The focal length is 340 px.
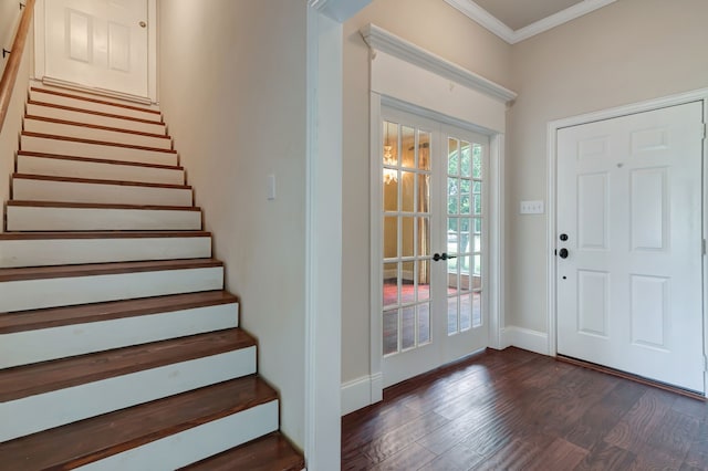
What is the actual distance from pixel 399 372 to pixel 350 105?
187 centimetres

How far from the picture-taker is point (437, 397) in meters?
2.27

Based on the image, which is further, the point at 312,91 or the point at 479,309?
the point at 479,309

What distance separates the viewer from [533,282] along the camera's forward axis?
3.17m

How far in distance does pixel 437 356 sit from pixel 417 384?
0.36 meters

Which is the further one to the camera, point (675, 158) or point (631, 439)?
point (675, 158)

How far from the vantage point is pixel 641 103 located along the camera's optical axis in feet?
8.36

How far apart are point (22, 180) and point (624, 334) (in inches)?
175

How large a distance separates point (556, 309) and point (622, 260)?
0.66 meters

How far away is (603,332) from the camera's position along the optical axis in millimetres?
2764

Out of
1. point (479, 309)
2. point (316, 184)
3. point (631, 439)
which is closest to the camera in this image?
point (316, 184)

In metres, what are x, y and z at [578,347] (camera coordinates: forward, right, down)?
(2.89, 1.91, 0.96)

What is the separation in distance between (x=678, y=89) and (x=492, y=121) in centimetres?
124

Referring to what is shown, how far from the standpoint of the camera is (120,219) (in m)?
2.34

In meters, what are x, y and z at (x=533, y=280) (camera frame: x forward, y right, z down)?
(3.17, 1.68, 0.42)

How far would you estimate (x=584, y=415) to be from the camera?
2.07m

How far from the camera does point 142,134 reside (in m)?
3.33

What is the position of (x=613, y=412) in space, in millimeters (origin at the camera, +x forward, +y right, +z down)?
(2105, 1613, 1104)

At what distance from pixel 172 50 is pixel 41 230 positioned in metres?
2.36

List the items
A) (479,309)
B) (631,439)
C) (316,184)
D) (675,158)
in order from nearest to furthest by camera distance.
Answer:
(316,184) → (631,439) → (675,158) → (479,309)

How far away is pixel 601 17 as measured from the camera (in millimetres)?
2748

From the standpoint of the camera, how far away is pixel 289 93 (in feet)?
5.07

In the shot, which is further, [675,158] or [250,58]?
[675,158]
